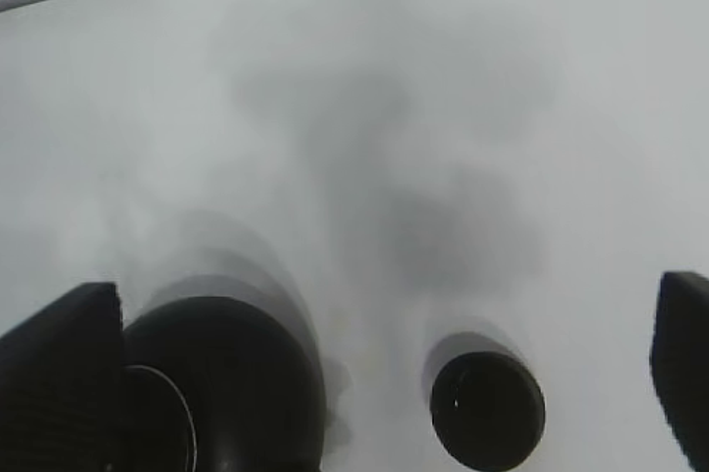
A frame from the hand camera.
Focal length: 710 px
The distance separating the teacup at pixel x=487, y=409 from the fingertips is 9.4 inches.
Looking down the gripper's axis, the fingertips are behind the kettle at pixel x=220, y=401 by 6.1 inches.
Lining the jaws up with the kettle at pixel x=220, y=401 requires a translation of 2.5 inches left and 6.0 inches down.
